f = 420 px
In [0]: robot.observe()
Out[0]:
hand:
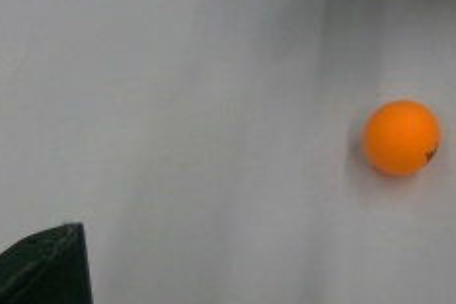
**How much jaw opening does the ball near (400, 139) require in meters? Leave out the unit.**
0.040

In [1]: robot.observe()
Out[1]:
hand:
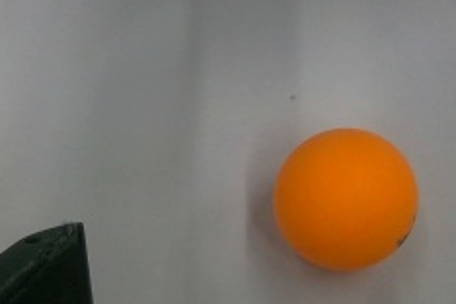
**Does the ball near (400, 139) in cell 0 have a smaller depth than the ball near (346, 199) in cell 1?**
no

